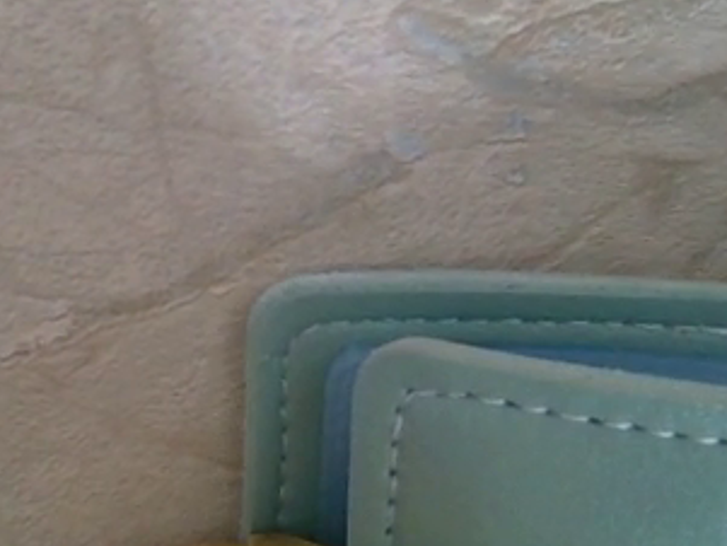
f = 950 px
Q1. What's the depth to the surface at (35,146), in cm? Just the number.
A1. 7.0

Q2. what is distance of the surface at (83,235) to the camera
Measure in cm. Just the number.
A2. 7.5

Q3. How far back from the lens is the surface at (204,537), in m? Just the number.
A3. 0.093

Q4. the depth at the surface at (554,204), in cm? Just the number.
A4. 9.4

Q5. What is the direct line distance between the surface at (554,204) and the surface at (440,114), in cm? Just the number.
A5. 1.7

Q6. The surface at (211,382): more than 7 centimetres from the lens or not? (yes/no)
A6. Yes.

